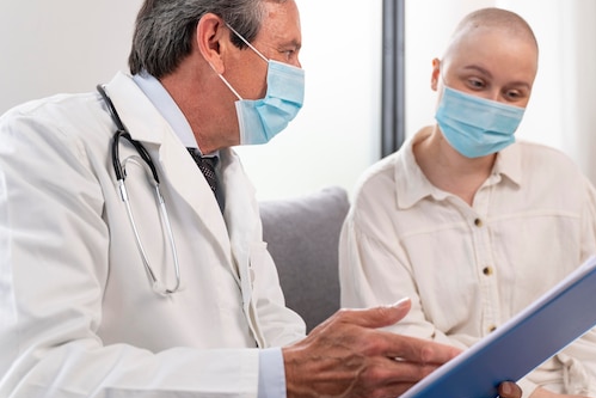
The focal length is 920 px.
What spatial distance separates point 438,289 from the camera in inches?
74.8

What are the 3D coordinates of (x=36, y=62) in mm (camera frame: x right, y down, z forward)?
(-540, -281, 1914)

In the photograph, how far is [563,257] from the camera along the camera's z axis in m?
1.95

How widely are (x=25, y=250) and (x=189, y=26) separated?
522 millimetres

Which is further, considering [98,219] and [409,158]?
[409,158]

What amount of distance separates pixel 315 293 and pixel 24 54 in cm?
88

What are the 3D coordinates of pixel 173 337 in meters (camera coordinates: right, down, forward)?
(-0.18, 0.20, 1.32)

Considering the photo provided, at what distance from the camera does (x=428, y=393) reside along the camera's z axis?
1156 millimetres

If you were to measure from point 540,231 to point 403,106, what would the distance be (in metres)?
2.20

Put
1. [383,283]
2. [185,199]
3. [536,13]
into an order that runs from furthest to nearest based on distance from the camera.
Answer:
[536,13] → [383,283] → [185,199]

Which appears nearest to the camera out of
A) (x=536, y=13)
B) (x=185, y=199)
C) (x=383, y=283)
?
(x=185, y=199)

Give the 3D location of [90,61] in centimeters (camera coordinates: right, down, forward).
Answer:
(-45, -30, 199)

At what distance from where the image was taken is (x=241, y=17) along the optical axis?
1531mm

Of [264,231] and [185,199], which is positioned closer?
[185,199]

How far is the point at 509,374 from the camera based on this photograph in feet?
4.09

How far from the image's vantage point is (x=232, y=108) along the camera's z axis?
1533 millimetres

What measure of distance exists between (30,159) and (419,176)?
0.94m

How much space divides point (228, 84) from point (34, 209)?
46 centimetres

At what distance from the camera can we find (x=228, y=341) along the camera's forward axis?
1.40 meters

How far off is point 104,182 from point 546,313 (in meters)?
0.62

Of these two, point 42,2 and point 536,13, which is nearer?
point 42,2

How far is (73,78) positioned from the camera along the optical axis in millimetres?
1973

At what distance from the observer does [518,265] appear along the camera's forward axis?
191 centimetres
